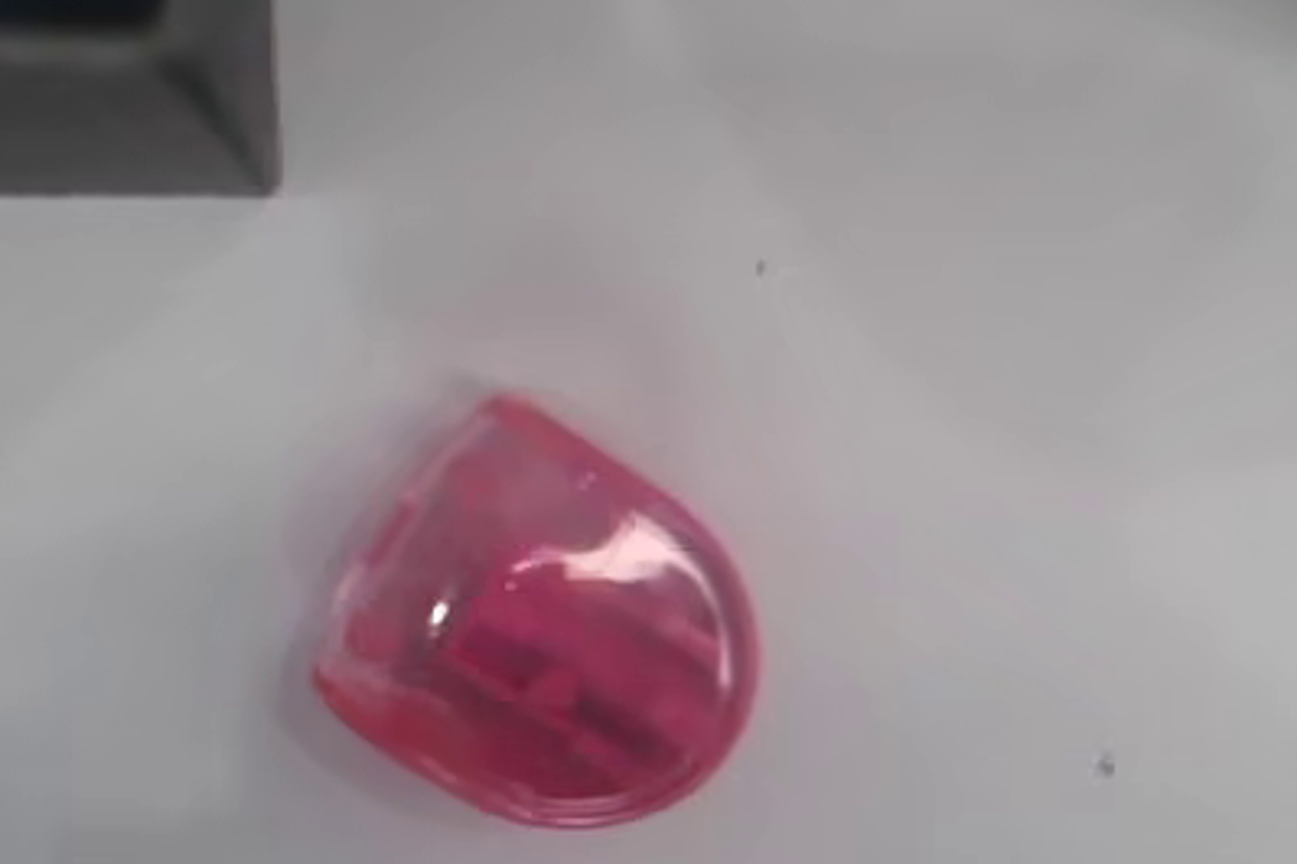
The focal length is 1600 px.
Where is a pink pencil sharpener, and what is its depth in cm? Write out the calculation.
Pixel: (539, 617)
Opposite edges: (376, 521), (726, 761)
Size in the image = √((726 - 376)² + (761 - 521)²) = 424 px
Real size ≈ 4.2 cm
Distance from the camera = focal length · real size / size in the image = 1600 · 4.2 / 424 = 15.8 cm
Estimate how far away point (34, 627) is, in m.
0.165
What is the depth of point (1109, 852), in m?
0.183
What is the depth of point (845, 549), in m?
0.173
